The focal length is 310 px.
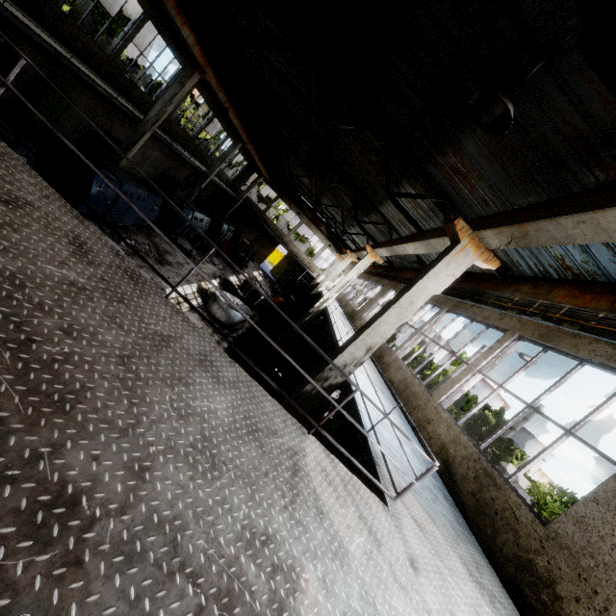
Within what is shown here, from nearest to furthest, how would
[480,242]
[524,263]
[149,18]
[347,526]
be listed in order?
[347,526] < [480,242] < [524,263] < [149,18]

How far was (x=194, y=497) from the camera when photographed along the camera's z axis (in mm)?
1482

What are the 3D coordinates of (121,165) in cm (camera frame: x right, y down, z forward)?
(-943, -724, 1560)

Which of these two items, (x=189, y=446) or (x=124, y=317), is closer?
(x=189, y=446)

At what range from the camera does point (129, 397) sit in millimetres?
1630

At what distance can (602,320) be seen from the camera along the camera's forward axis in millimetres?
5957

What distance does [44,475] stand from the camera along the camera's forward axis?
108 cm

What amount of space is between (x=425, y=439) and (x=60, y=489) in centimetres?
755

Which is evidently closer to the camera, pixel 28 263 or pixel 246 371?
pixel 28 263

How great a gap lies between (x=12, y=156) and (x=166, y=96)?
1576 centimetres

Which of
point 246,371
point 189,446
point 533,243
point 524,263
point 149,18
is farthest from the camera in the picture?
point 149,18

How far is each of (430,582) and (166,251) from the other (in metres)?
17.1

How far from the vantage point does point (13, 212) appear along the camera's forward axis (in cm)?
204

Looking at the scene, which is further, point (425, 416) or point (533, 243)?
point (425, 416)

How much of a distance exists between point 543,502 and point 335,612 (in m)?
23.1

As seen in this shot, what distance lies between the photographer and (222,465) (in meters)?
1.78

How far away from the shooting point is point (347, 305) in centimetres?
2625

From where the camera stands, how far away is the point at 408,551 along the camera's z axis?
2768mm

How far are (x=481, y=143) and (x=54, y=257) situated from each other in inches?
309

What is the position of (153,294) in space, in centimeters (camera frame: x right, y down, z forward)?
(-134, -12, 268)

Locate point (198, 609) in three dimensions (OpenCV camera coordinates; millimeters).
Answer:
(-404, 1115, 1138)

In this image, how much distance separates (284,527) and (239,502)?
0.35 meters

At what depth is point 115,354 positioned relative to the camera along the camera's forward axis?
1786mm
